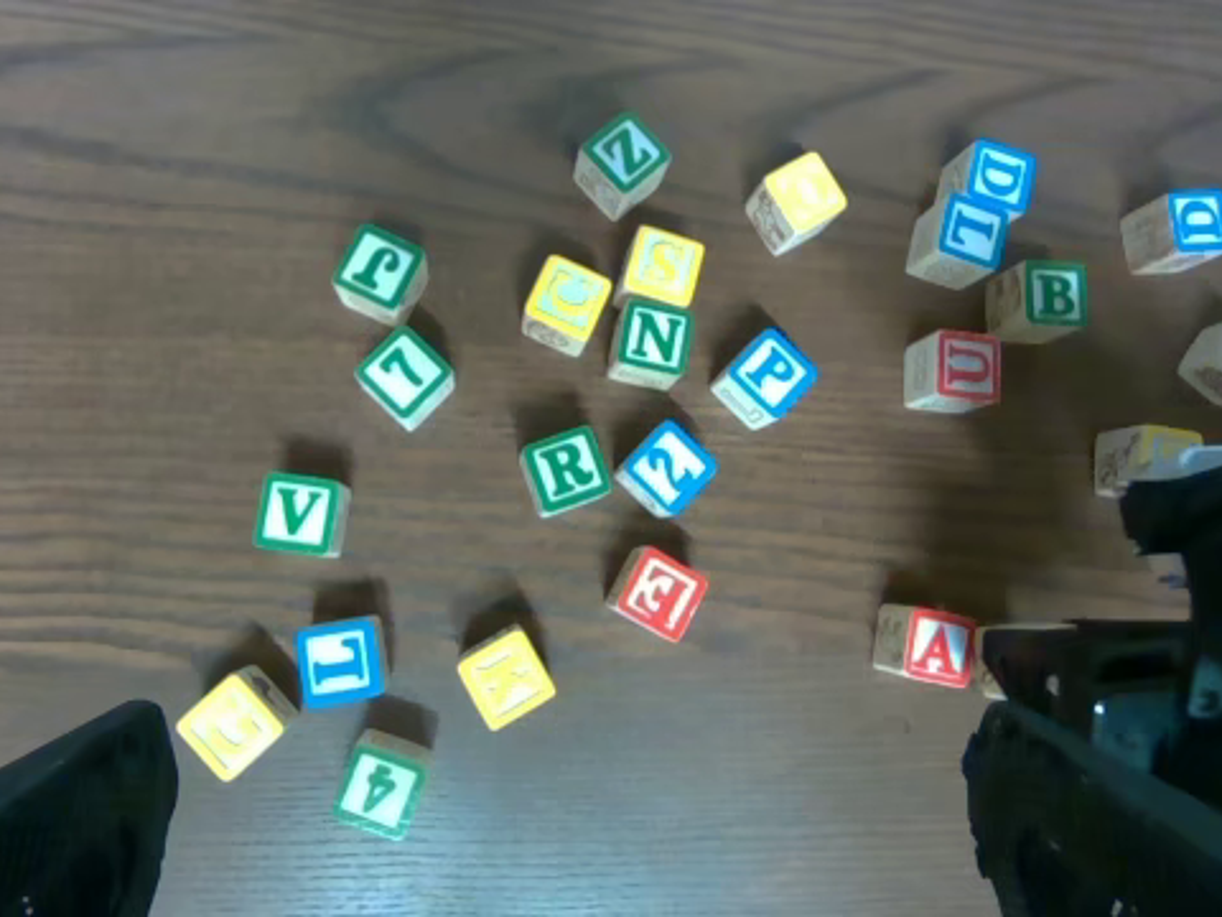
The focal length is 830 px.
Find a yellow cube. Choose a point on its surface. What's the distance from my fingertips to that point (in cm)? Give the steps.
Where the fingertips would meet: at (555, 752), depth ≈ 9.5 cm
Yellow cube: at (502, 673), depth ≈ 33.0 cm
Ahead = object depth - fingertip depth = 33.0 - 9.5 = 23.5 cm
Right of the fingertips ≈ -2.3 cm
Down from the fingertips ≈ 5.2 cm
Straight-line distance = √(ahead² + right² + down²) = √(23.5² + (-2.3)² + 5.2²) = 24.2 cm
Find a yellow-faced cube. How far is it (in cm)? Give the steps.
Position in the image: (232, 724)
Edges: (212, 693), (263, 749)
Apparent size = √((263 - 212)² + (749 - 693)²) = 76 px
True size ≈ 2.9 cm
Depth = focal length · true size / apparent size = 830 · 2.9 / 76 = 31.7 cm
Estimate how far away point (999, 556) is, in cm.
38.9
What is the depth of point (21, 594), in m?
0.34
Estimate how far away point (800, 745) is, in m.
0.37
